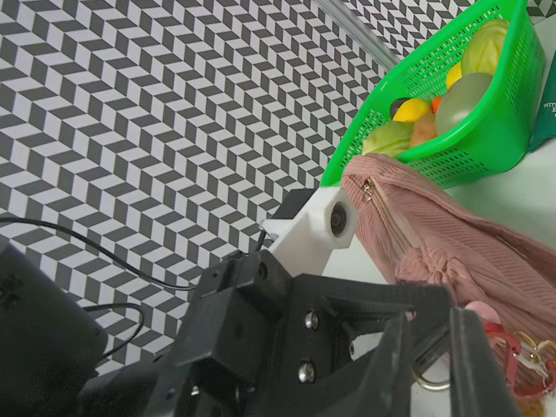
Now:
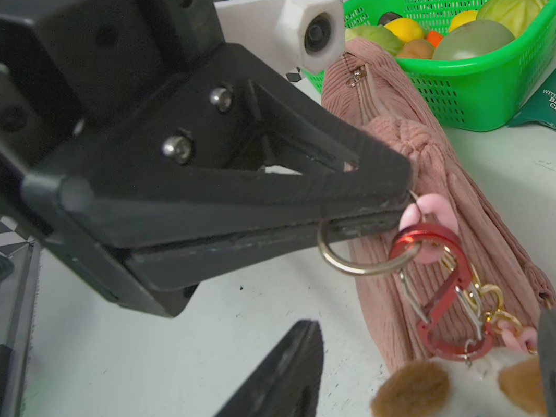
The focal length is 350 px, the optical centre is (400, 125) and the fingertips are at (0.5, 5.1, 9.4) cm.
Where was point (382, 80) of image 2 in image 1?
[390, 186]
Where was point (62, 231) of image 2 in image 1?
out of view
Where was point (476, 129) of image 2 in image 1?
[502, 170]
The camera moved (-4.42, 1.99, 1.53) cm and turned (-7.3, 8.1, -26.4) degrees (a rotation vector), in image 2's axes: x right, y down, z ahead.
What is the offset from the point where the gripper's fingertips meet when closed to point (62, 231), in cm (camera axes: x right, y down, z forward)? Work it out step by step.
In image 1: out of view, so can't triangulate
Depth by eye ≈ 9.2 cm
Right of the camera ≈ -9.0 cm
Down from the camera ≈ 2.6 cm
Offset = (right, down, depth) - fingertips = (-9.0, 2.6, 9.2) - (0.5, 5.1, 9.4) = (-9.5, -2.5, -0.2) cm
Is that point where the fingertips would close? no
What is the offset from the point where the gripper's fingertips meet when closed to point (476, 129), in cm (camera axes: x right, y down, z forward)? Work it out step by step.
In image 1: (502, 170)
Lens distortion: small
Corrected for the turn = (502, 170) rotated by (7.3, -8.1, 26.4) degrees = (431, 154)
Disparity in x = 431 - 476 = -45 px
Pixels from centre = 431 - 400 = 31 px
Depth = (focal length × move right - pixels from centre × move ahead) / disparity = (350 × (-4.42) - 31 × 1.53) / (-45) = (-1547 - 47.43) / (-45) = -1594.43 / (-45) = 35.4 cm
Right of the camera = (x - centre x) × depth / focal length = (476 - 400) × 35.4 / 350 = 7.7 cm
Down from the camera = (y - centre y) × depth / focal length = (129 - 125) × 35.4 / 350 = 0.4 cm
Offset = (right, down, depth) - fingertips = (7.7, 0.4, 35.4) - (0.5, 5.1, 9.4) = (7.2, -4.7, 26.0) cm
Is that point where the fingertips would close? no
